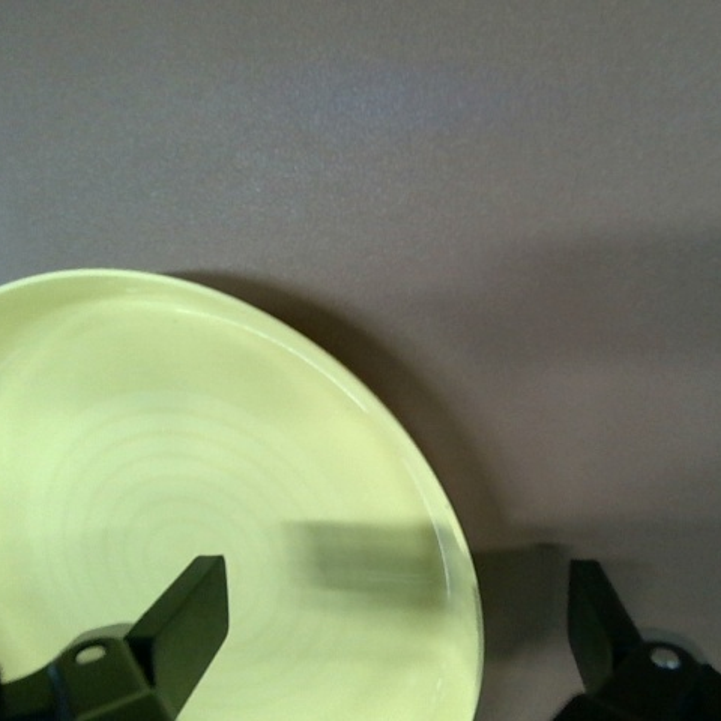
Query: Operator question: how far should I jog the arm left/right and up/down to center on the bright yellow round plate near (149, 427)? No need to be exact.
Result: 72mm to the left / 41mm up
